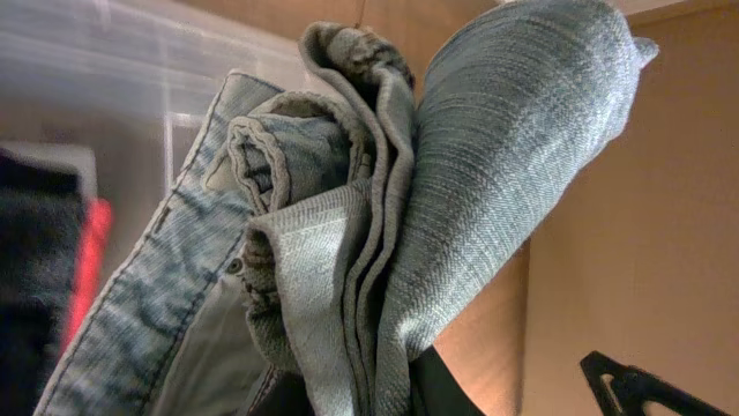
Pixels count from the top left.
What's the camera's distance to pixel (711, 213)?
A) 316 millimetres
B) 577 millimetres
B) 577 millimetres
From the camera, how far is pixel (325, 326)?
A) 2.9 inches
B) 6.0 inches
A) 2.9 inches
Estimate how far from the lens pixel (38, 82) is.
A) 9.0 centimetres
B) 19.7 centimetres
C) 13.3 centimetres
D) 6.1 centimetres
B) 19.7 centimetres
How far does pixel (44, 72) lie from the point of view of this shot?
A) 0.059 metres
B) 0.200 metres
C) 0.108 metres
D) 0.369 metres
B) 0.200 metres
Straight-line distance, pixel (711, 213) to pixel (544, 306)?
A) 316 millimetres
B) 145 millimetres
A) 316 millimetres
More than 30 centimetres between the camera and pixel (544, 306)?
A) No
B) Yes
B) Yes
